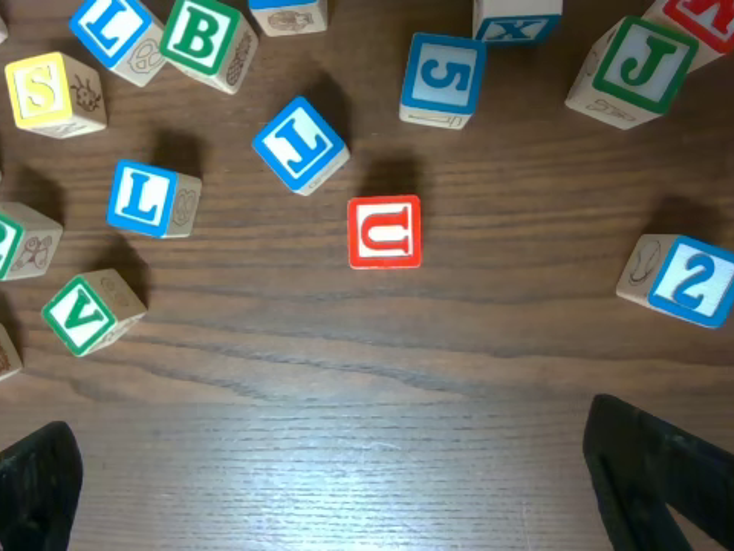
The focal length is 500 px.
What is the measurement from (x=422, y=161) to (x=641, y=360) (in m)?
0.136

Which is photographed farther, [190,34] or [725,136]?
[725,136]

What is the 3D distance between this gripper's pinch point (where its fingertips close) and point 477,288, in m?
0.161

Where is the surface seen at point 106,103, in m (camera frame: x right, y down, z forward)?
(-0.134, -0.088, 0.241)

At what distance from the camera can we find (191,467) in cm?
25.7

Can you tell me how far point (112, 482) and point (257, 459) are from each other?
0.281 feet

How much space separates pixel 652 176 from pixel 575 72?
5.8 cm

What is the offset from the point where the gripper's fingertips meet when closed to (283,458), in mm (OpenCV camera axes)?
(-34, 60, 160)

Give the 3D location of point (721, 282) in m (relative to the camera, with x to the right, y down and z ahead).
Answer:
(0.137, 0.003, 0.206)

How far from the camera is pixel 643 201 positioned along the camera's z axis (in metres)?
0.234

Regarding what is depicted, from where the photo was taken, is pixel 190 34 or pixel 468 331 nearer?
pixel 190 34

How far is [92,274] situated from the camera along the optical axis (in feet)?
0.746

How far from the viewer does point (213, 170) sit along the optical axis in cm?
24.2

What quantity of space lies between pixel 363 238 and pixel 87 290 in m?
0.131

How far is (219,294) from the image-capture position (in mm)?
248

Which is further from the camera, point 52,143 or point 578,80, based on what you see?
point 52,143

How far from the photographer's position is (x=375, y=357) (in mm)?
247

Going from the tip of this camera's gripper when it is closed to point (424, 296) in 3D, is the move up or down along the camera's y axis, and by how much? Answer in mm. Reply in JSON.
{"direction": "up", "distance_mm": 25}

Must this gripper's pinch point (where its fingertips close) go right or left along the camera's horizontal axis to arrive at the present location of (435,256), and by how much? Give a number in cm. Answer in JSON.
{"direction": "right", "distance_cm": 4.1}

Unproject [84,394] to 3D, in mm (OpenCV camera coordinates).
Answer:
(-154, 65, 256)

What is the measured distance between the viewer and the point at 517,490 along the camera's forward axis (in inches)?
9.82

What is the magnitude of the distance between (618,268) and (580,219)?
28mm

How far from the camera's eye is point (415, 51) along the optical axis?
7.99 inches

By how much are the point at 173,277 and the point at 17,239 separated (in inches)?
2.92

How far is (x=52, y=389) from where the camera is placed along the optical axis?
0.844 feet
